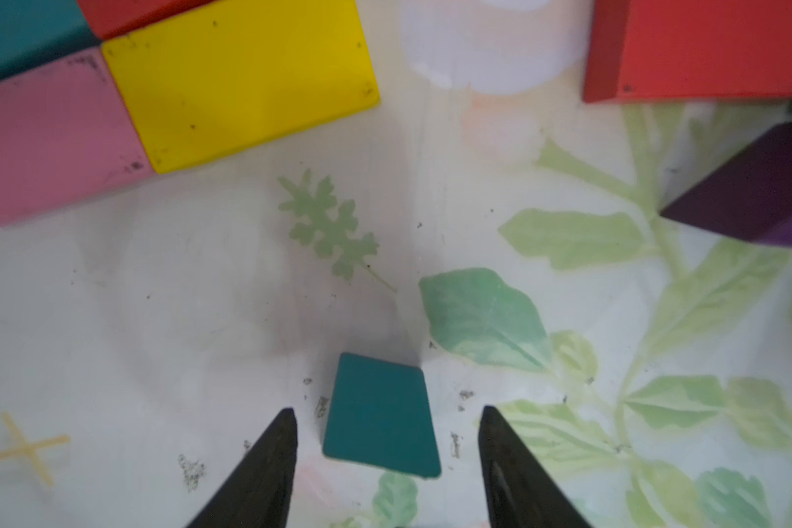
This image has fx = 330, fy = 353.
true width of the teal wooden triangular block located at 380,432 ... 0.03 m
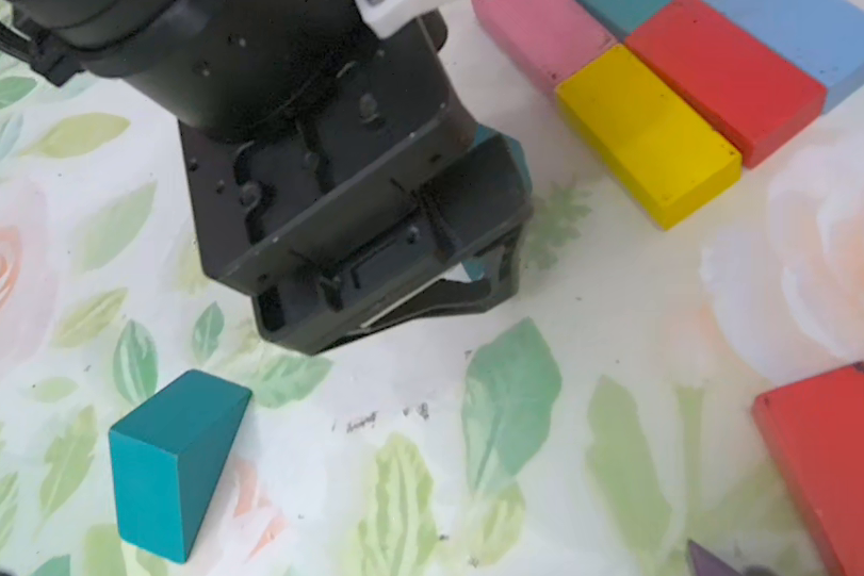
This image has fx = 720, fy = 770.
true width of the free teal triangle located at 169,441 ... 0.04 m
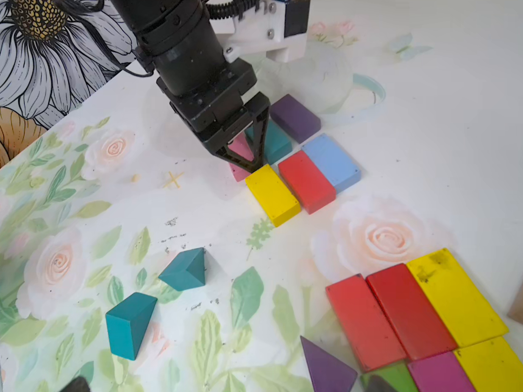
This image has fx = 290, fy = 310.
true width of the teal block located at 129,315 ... 0.04 m
